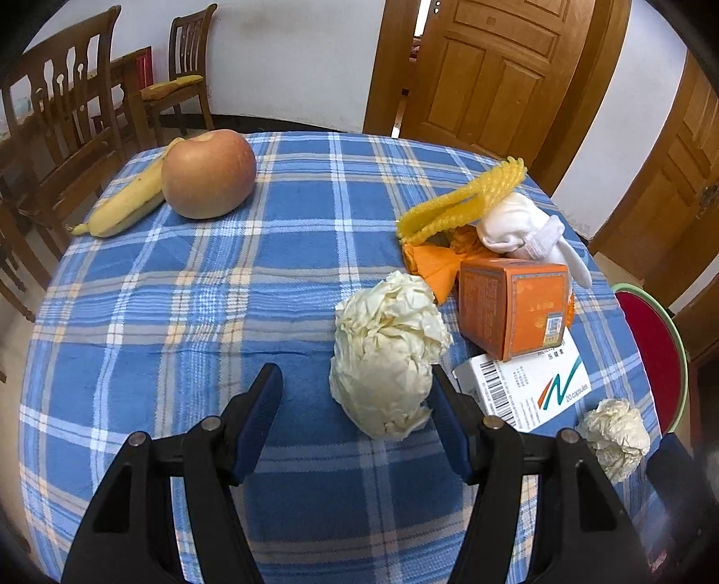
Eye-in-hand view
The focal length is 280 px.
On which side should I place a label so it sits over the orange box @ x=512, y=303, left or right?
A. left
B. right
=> B
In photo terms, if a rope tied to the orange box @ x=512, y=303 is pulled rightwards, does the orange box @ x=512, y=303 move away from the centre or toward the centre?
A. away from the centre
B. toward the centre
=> A
